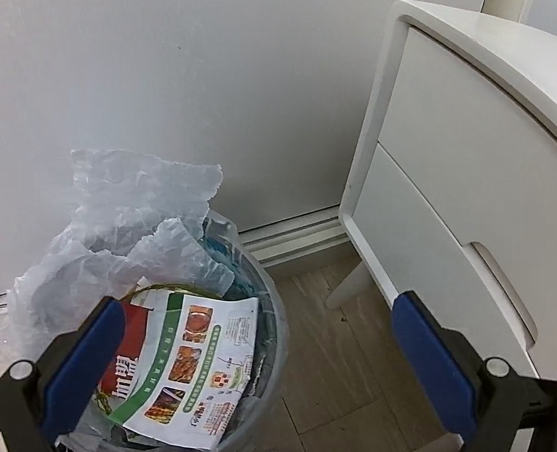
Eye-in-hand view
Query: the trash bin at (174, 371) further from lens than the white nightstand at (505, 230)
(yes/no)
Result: yes
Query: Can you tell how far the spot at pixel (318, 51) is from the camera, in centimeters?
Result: 34.2
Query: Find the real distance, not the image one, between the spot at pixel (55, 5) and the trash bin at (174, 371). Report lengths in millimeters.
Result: 342
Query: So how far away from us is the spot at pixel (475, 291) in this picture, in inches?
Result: 8.7
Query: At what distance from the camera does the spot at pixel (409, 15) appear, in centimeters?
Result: 18.7
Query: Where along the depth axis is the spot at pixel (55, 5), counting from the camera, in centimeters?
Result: 18.9
